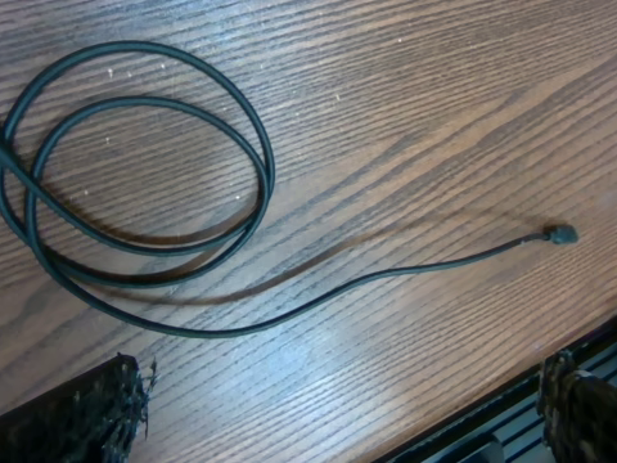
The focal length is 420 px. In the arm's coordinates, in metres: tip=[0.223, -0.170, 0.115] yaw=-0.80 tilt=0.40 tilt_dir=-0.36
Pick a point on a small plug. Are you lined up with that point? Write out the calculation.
Small plug: at (562, 236)
Going straight down, the gripper lands at: (257, 232)
Offset right in the picture ≈ 0.203 m
Offset up in the picture ≈ -0.021 m
Picture right, in the arm's axes = (cos(yaw), sin(yaw)) = (cos(-0.80), sin(-0.80)) = (0.697, -0.717)
Picture up, in the arm's axes = (-sin(yaw), cos(yaw)) = (0.717, 0.697)
Move = offset right · picture right + offset up · picture up = 0.203 · (0.697, -0.717) + (-0.021) · (0.717, 0.697) = (0.126, -0.160) m
Target = tip + move = (0.223, -0.170) + (0.126, -0.160) = (0.349, -0.330) m
Length of the move = √(0.126² + (-0.160)²) = 0.204 m
Lined up (within 0.02 m)? 0.204 ≥ 0.02, so no
